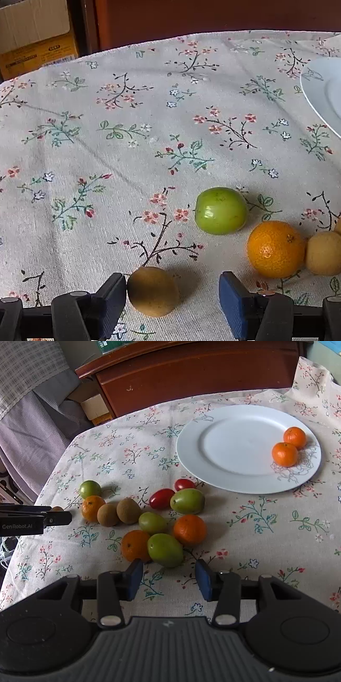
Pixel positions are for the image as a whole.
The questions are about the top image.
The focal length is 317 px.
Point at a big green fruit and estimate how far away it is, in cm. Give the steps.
Position in the image: (221, 210)
Opposite edges: (194, 211), (248, 211)
Size in the image = 248 - 194 = 54 px
Real size ≈ 3.3 cm
Depth = focal length × real size / size in the image = 317 × 3.3 / 54 = 19.4 cm
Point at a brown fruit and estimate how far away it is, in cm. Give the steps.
Position in the image: (153, 291)
Opposite edges: (148, 266), (158, 316)
Size in the image = √((158 - 148)² + (316 - 266)²) = 51 px
Real size ≈ 2.7 cm
Depth = focal length × real size / size in the image = 317 × 2.7 / 51 = 16.8 cm
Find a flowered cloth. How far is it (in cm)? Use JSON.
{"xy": [89, 132], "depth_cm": 25.3}
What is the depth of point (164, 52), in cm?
32.3
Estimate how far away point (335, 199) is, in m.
0.22
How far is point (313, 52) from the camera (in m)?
0.36
